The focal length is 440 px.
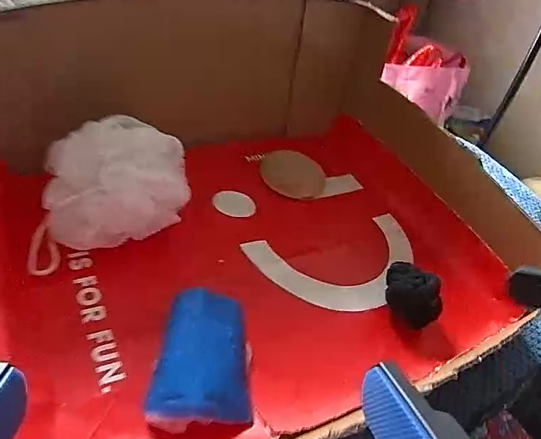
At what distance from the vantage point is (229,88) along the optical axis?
1.145 feet

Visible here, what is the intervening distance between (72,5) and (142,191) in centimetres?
13.5

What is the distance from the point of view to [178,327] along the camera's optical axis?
0.218 m

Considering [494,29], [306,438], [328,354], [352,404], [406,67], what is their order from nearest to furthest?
[306,438]
[352,404]
[328,354]
[406,67]
[494,29]

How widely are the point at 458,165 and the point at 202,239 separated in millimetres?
202

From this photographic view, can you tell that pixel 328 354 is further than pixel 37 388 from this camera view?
Yes

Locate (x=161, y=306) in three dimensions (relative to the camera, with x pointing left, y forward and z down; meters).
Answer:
(0.062, 0.246, 0.050)

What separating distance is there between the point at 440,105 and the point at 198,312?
865mm

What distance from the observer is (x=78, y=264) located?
25.5 centimetres

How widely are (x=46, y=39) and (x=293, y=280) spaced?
0.752 feet

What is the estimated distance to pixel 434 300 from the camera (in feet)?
0.847

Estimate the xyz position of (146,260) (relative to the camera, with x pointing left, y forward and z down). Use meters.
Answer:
(0.078, 0.269, 0.026)

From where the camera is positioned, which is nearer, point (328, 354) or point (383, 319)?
point (328, 354)

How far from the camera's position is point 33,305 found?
0.221 meters

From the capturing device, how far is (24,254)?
0.244m

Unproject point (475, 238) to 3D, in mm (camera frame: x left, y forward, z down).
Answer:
(-159, 314, 12)

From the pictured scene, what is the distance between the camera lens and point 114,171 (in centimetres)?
24.8

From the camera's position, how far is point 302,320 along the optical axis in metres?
0.259

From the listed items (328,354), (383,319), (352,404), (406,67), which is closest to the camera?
(352,404)

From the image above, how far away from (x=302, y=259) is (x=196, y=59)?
16.7cm

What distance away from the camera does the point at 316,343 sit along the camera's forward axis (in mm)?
248

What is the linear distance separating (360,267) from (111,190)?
0.174 m

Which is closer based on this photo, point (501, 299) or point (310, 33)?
point (501, 299)
